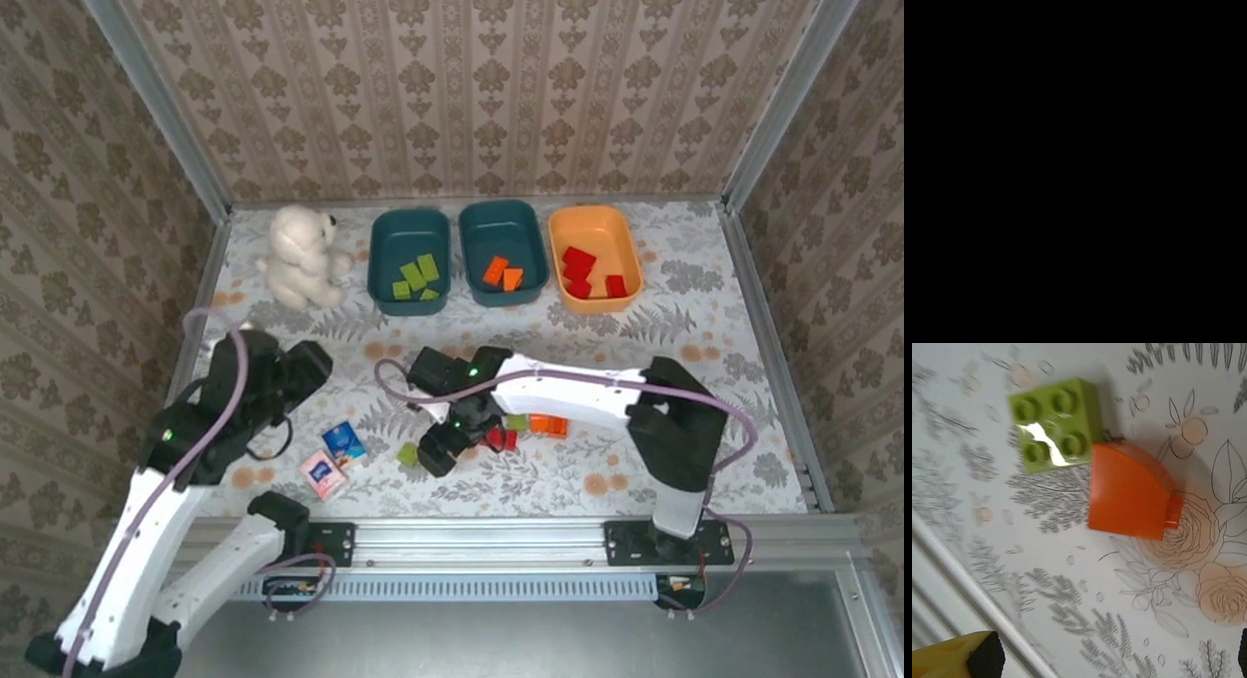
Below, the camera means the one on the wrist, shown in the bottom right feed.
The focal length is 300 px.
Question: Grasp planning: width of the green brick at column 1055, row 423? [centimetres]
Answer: Something like 3.5 centimetres.

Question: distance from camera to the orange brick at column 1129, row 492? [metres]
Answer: 0.106 metres, roughly.

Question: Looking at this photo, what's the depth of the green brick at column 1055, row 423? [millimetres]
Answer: Roughly 117 millimetres.

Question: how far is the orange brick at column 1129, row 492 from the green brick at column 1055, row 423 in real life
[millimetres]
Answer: 42 millimetres

